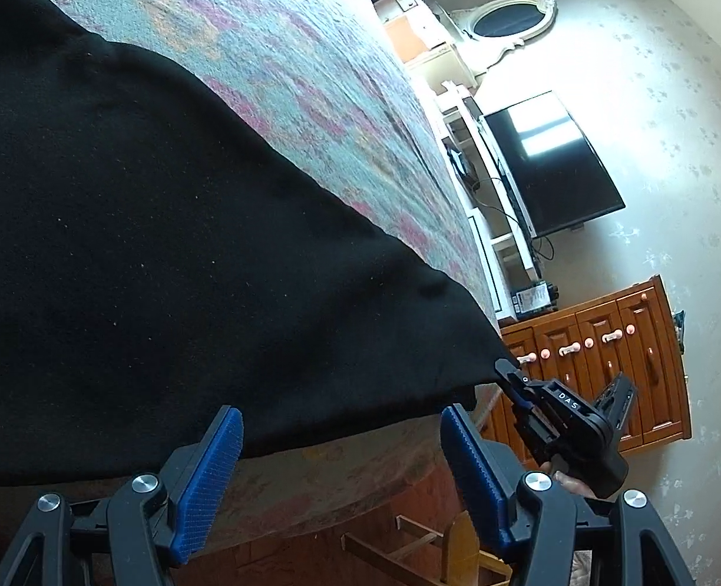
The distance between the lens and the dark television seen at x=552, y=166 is 153 cm.
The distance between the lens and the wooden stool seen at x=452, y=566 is 61 cm.
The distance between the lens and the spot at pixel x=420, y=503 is 105 cm.
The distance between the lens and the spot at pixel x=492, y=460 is 8 cm.
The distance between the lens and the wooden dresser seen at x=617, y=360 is 109 cm.
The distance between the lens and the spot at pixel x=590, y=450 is 26 cm.
